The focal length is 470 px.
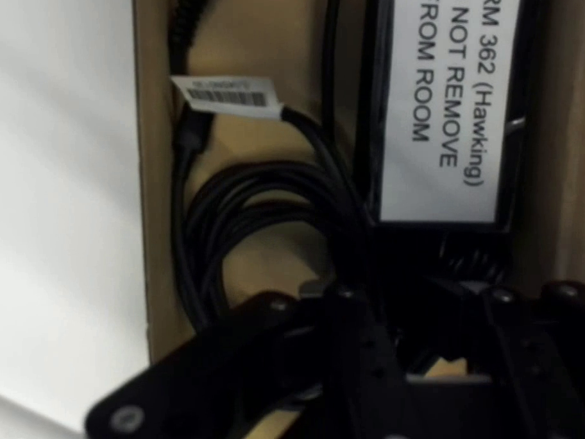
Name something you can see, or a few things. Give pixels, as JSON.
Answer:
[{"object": "coiled black cable", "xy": [337, 192]}, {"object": "cardboard box", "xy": [152, 211]}]

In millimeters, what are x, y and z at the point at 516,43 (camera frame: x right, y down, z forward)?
(69, -54, 147)

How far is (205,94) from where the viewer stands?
0.171m

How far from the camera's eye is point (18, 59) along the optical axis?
16.1 cm

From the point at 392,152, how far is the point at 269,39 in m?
0.060

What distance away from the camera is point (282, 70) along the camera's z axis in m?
0.171

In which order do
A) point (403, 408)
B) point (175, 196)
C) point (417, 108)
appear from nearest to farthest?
point (403, 408) < point (417, 108) < point (175, 196)

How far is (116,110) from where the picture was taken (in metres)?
0.167

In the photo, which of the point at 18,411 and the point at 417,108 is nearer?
the point at 417,108

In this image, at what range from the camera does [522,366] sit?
9.1 centimetres

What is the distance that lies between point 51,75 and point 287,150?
88mm

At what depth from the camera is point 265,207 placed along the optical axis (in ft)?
0.605

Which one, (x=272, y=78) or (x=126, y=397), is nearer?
(x=126, y=397)

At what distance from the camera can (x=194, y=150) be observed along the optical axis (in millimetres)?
177

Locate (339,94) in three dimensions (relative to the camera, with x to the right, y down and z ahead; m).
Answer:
(0.017, -0.046, 0.172)

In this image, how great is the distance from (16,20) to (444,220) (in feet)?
0.535

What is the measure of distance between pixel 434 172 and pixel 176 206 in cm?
9.4

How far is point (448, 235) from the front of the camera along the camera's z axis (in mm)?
175
